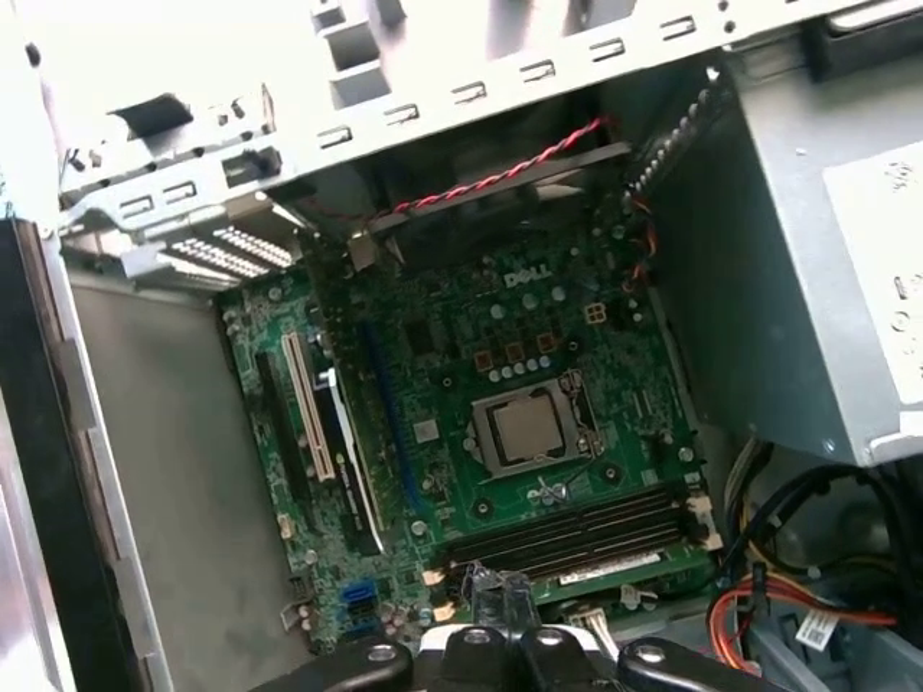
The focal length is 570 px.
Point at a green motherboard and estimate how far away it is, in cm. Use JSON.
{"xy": [479, 411], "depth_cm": 32.6}
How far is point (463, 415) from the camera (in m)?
0.330
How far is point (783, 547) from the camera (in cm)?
32.2
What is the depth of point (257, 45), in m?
0.361
